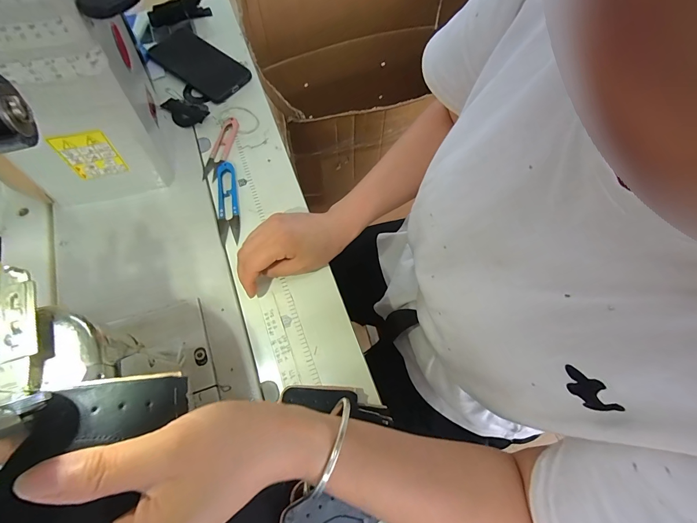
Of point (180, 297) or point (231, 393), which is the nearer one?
point (231, 393)

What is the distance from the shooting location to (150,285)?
37.6 cm

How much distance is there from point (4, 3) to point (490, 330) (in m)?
0.41

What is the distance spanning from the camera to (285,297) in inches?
15.11

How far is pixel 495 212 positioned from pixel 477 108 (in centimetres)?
8.4

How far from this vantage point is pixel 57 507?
0.14 meters

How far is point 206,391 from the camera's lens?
0.33m

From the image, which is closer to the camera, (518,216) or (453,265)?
(518,216)

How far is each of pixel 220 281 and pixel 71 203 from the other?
206 mm

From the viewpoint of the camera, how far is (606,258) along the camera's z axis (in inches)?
7.12

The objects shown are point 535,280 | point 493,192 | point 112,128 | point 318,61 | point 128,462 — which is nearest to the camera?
point 128,462

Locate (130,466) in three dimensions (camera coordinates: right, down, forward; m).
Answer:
(-0.102, 0.096, 0.155)

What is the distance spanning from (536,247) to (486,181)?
0.212 feet

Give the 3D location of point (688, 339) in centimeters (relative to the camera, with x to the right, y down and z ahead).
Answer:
(15.1, 3.5, 14.7)

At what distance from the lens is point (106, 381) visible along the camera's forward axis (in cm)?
17.6

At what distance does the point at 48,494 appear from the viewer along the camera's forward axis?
0.468ft

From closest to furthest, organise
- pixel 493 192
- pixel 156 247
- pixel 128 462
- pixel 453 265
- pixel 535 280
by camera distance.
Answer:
pixel 128 462 → pixel 535 280 → pixel 493 192 → pixel 453 265 → pixel 156 247

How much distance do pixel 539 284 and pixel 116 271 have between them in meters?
0.43

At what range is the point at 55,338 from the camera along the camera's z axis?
0.18m

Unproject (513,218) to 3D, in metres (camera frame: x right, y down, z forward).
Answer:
(0.119, -0.031, 0.239)

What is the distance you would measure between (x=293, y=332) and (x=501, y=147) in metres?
0.27

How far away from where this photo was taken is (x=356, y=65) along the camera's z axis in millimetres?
1173

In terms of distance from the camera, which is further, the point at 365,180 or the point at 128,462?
the point at 365,180
